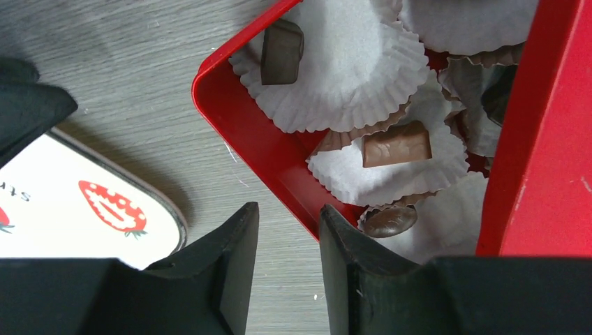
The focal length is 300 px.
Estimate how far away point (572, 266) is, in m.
0.034
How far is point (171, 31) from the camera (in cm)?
15.9
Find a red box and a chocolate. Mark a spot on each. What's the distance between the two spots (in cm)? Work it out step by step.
Red box: at (537, 209), depth ≈ 9.8 cm
Chocolate: at (397, 146), depth ≈ 15.6 cm
Offset in the image plane ≈ 3.6 cm
Depth offset = 15.6 - 9.8 = 5.8 cm
Distance = sqrt(offset in the image plane^2 + depth offset^2) = sqrt(3.6^2 + 5.8^2) = 6.8 cm
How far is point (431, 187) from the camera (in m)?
0.167
